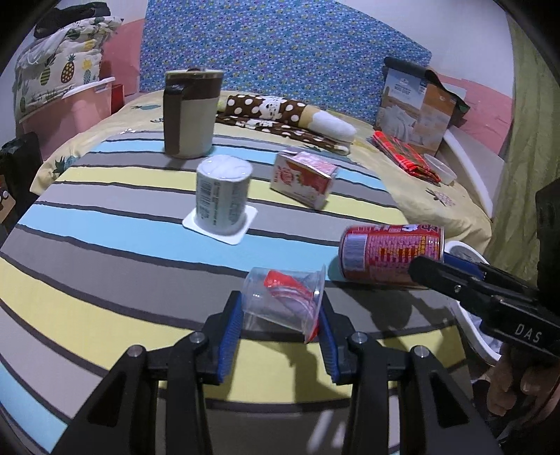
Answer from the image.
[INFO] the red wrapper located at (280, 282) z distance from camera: 110 mm.
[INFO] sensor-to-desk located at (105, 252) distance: 151 mm.
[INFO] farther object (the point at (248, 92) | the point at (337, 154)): The point at (248, 92).
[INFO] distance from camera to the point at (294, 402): 110 mm.
